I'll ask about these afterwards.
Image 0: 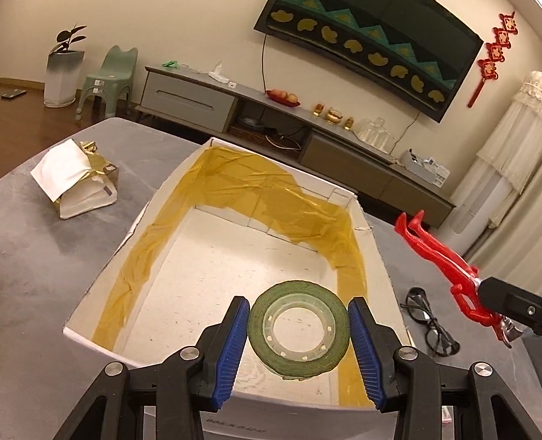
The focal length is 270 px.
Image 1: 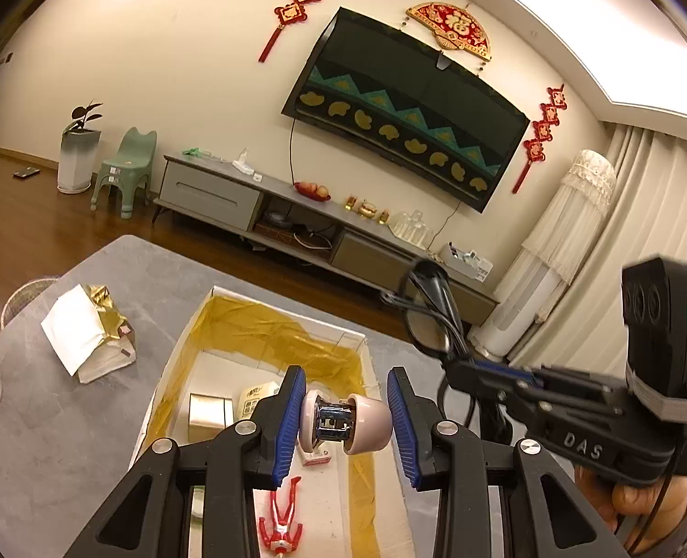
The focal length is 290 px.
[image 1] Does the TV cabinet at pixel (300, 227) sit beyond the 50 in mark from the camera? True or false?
True.
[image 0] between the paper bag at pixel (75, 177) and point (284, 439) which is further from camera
The paper bag at pixel (75, 177) sits farther back.
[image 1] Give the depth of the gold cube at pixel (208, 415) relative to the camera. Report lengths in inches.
Estimated at 10.1 in.
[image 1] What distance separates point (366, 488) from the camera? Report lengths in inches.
Roughly 9.4 in from the viewpoint.
